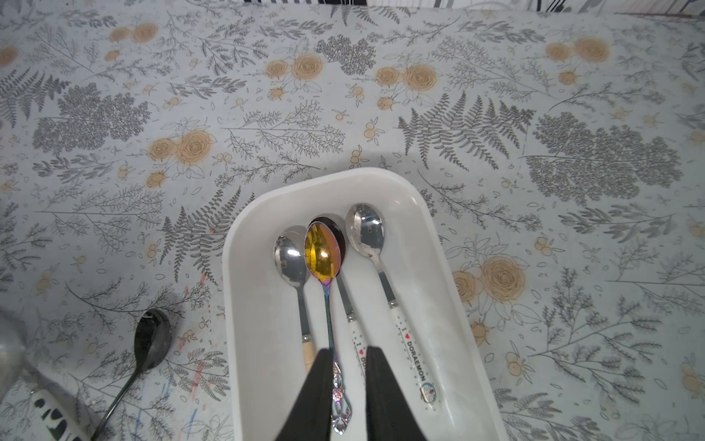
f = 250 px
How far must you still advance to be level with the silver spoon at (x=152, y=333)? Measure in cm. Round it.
9cm
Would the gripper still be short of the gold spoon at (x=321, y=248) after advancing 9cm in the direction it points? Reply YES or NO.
YES
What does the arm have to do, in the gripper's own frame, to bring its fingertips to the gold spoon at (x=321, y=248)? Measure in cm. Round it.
3cm to the left, then 4cm down, then 13cm forward
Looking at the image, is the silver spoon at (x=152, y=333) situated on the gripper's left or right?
left
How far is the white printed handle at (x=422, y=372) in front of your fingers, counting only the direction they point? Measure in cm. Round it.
7cm
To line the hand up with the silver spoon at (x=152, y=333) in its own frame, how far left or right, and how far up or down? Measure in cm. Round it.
17cm to the left, then 9cm down
